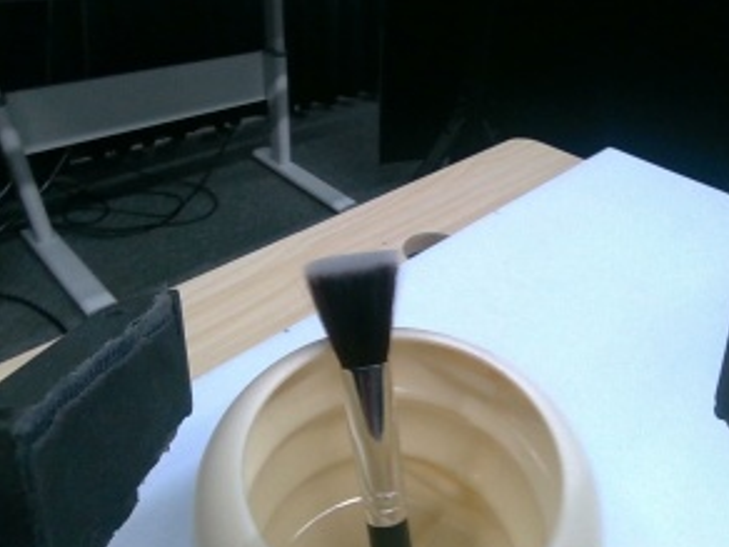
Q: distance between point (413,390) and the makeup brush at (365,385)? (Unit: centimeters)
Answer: about 4.0 cm
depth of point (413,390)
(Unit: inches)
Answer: about 7.3 in
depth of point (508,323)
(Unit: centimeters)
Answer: about 32.0 cm
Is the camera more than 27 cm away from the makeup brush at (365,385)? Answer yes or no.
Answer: no
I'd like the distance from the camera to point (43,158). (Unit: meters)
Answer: about 1.778 m
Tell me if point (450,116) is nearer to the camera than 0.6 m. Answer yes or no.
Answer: no
